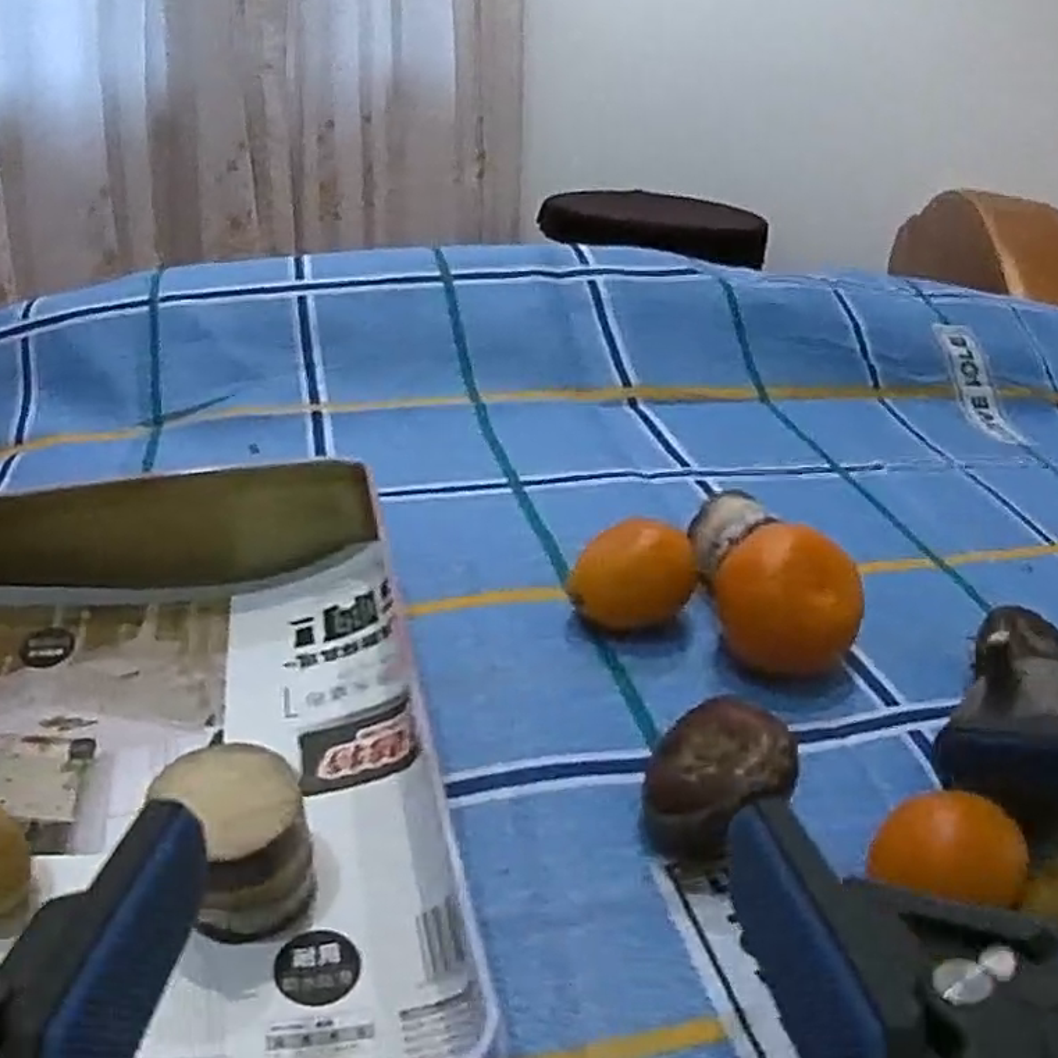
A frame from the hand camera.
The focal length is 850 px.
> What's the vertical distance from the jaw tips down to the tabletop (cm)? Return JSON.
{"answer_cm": 5.8}
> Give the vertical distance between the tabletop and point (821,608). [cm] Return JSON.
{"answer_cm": 2.7}
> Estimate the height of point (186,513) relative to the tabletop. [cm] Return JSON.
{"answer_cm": 2.9}
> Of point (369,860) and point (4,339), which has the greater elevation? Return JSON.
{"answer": "point (4,339)"}
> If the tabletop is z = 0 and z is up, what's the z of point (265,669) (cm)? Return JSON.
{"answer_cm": 0.0}
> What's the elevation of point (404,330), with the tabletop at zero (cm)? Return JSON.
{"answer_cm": 2.9}
